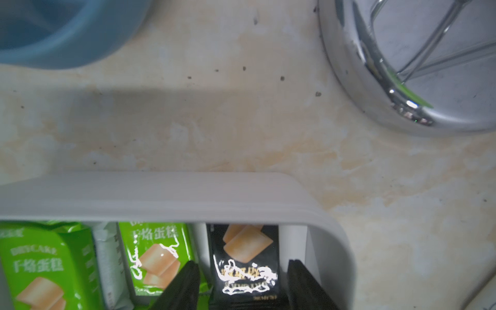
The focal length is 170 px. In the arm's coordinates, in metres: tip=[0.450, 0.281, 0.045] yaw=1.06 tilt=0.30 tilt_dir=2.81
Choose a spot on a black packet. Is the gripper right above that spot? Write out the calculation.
Black packet: at (245, 274)
Going straight down, the gripper lands at: (246, 246)
Error right in the picture: about 0.000 m
Error up in the picture: about -0.018 m
Picture right, in the arm's axes = (cos(yaw), sin(yaw)) = (cos(1.06), sin(1.06)) = (0.489, 0.872)
Picture up, in the arm's axes = (-sin(yaw), cos(yaw)) = (-0.872, 0.489)
Move = error right * picture right + error up * picture up = 0.000 * (0.489, 0.872) + (-0.018) * (-0.872, 0.489) = (0.016, -0.009) m
New position = tip + move = (0.450, 0.281) + (0.016, -0.009) = (0.466, 0.272) m
Length of the move = sqrt(0.016^2 + (-0.009)^2) = 0.018 m
Lined up (within 0.02 m)? 0.018 < 0.02, so yes
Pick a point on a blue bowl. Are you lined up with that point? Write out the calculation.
Blue bowl: at (52, 38)
Going straight down, the gripper lands at: (246, 246)
Error right in the picture: about -0.069 m
Error up in the picture: about 0.096 m
Picture right, in the arm's axes = (cos(yaw), sin(yaw)) = (cos(1.06), sin(1.06)) = (0.489, 0.872)
Picture up, in the arm's axes = (-sin(yaw), cos(yaw)) = (-0.872, 0.489)
Move = error right * picture right + error up * picture up = -0.069 * (0.489, 0.872) + 0.096 * (-0.872, 0.489) = (-0.117, -0.013) m
New position = tip + move = (0.450, 0.281) + (-0.117, -0.013) = (0.333, 0.268) m
Length of the move = sqrt((-0.117)^2 + (-0.013)^2) = 0.118 m
Lined up (within 0.02 m)? 0.118 >= 0.02, so no
